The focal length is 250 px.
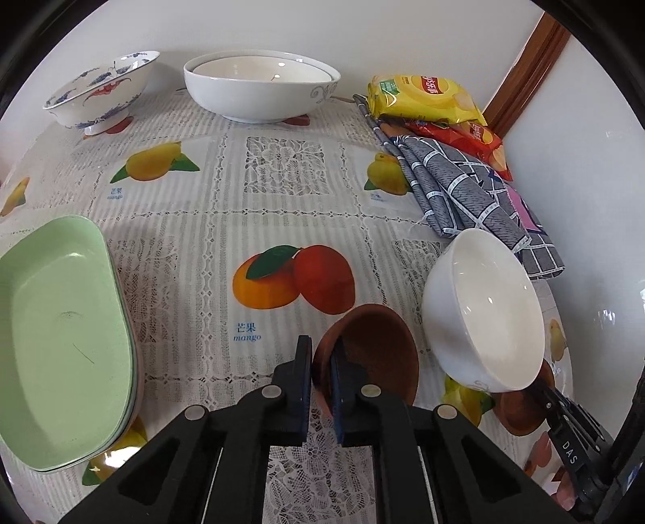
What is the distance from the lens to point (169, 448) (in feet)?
0.162

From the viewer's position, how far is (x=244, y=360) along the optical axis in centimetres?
13.4

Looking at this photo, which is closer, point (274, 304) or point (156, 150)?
point (274, 304)

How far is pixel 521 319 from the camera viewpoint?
0.157 metres

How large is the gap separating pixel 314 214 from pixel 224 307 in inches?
4.04

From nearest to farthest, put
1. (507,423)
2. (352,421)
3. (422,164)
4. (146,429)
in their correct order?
(352,421)
(146,429)
(507,423)
(422,164)

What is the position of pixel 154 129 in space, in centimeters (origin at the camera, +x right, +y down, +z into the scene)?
(-19.3, -17.8, 20.3)

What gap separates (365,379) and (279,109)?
0.258 meters

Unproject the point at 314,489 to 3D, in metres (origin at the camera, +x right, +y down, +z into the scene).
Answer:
(-0.002, 0.122, 0.107)

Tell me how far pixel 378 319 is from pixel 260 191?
0.457 feet

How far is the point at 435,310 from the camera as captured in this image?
0.139 metres

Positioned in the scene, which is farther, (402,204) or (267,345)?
(402,204)

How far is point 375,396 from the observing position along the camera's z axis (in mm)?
74

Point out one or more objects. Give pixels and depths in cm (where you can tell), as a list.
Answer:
- large white bowl [262,86]: 17.6 cm
- folded grey cloth [463,189]: 19.4 cm
- small brown saucer [377,350]: 13.6 cm
- blue-patterned bowl [96,90]

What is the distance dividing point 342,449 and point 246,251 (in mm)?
143

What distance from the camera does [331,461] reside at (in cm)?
11.8

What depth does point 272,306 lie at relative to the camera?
0.154 metres

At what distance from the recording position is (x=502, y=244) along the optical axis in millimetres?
164
